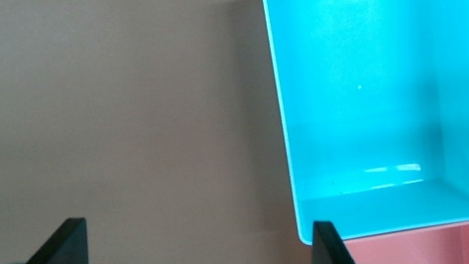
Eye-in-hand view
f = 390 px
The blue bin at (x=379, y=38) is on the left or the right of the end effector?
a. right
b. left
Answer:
a.
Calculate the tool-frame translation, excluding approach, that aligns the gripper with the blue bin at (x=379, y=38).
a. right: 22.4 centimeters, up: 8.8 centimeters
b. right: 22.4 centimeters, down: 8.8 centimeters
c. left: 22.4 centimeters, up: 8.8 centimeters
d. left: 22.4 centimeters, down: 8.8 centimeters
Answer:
a.
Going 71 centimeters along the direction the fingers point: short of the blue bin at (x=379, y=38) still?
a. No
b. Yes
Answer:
a.
